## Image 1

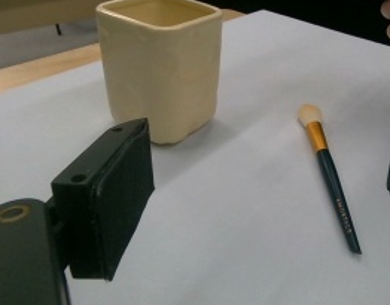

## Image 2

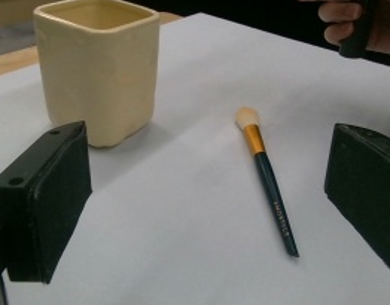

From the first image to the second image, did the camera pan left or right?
right
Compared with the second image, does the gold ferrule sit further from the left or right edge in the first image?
left
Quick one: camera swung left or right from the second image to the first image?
left
